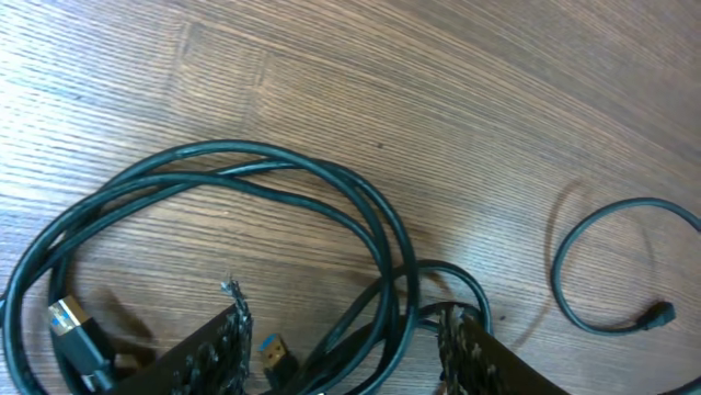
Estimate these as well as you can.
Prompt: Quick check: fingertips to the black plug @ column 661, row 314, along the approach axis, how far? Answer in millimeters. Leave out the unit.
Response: 157

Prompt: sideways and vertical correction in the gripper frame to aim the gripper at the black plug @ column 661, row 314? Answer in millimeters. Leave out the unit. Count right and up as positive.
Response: [266, -150]

